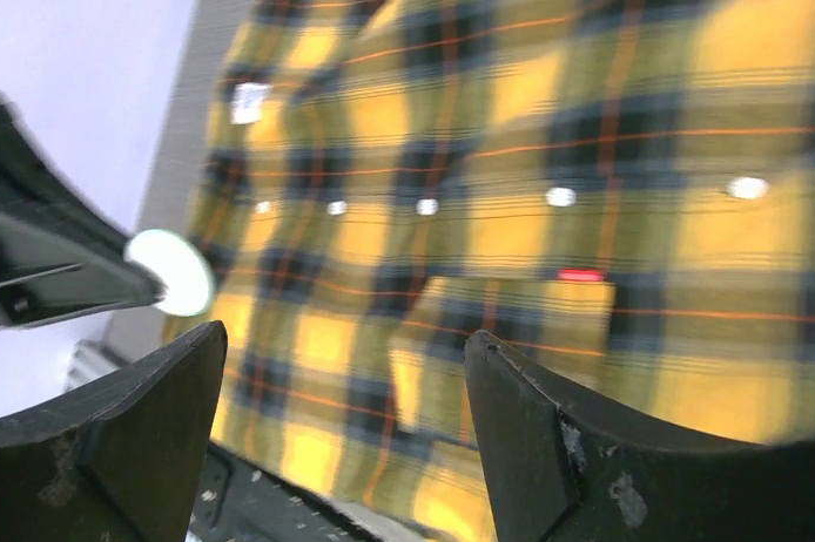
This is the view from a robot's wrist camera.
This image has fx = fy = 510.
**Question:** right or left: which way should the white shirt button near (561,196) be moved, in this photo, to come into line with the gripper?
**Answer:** left

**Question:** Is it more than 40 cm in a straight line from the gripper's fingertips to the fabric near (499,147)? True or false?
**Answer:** false

